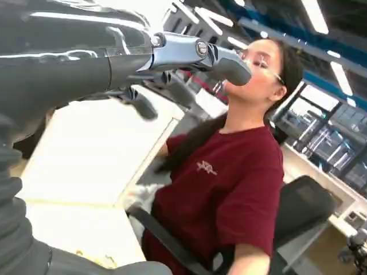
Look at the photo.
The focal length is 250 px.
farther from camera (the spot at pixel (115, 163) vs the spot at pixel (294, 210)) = spot at pixel (294, 210)
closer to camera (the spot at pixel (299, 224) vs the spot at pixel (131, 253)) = spot at pixel (131, 253)
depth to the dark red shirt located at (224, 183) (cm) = 60.7
